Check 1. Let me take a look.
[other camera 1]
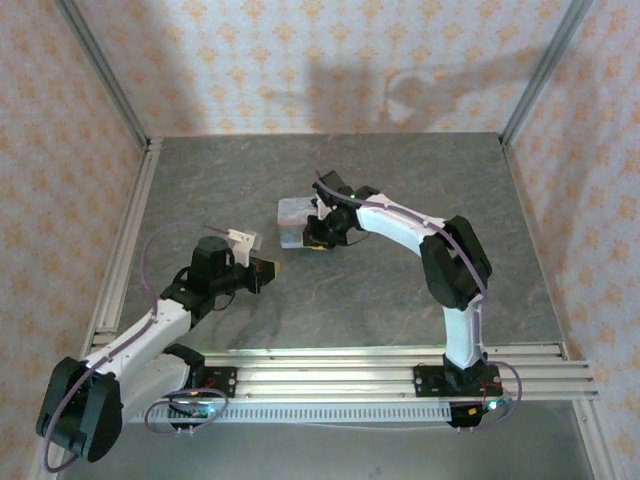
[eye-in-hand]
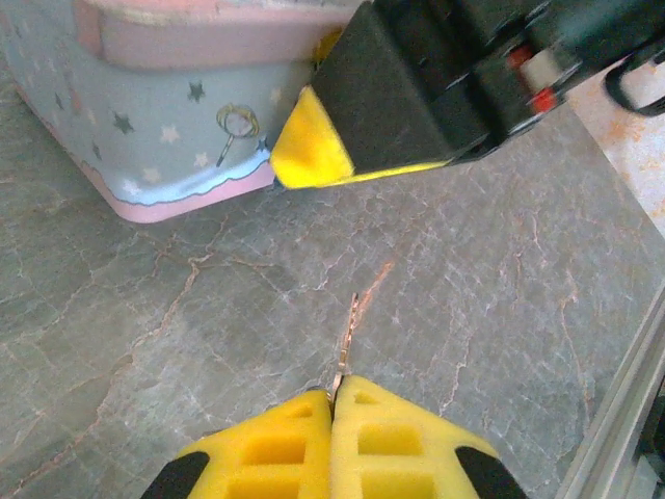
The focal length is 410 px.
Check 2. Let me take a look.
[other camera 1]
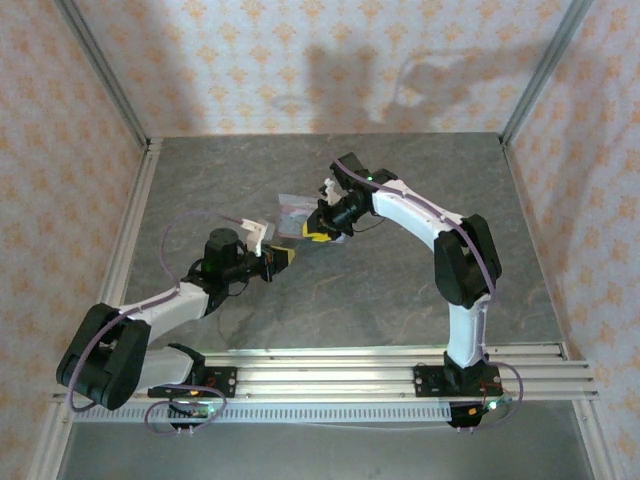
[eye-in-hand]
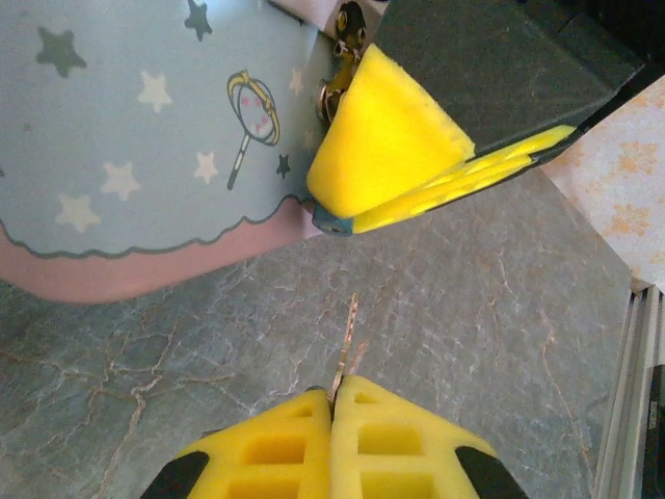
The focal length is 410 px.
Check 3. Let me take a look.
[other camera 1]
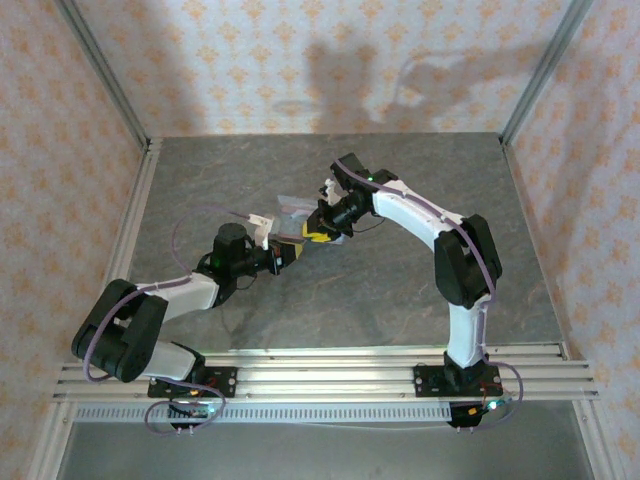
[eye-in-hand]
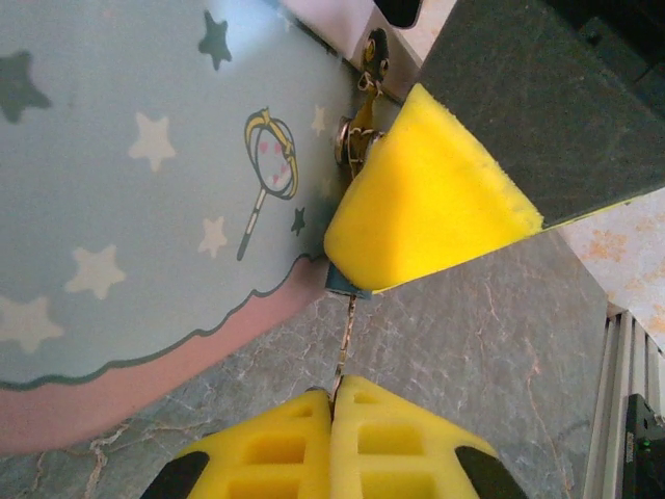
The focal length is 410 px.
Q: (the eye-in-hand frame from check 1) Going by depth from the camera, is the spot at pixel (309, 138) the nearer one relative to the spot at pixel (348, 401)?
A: no
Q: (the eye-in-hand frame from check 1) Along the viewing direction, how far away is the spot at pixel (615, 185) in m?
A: 0.58
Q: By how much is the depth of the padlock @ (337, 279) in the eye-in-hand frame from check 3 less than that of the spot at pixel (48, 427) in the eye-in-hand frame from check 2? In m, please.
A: 0.07
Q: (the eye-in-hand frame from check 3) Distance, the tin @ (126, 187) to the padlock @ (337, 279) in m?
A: 0.05
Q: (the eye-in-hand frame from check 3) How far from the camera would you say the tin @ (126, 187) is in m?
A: 0.05
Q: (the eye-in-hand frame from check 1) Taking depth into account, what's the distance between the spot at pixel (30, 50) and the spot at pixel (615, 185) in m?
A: 0.68
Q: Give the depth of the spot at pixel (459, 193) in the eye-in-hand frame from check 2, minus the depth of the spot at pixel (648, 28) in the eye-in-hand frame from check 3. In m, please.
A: 0.05
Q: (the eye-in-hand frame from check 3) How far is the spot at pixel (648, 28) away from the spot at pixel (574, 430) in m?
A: 0.39
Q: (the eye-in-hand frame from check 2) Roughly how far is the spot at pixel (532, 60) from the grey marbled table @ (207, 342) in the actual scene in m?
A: 0.18
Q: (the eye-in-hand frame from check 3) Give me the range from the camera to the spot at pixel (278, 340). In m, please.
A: 0.23
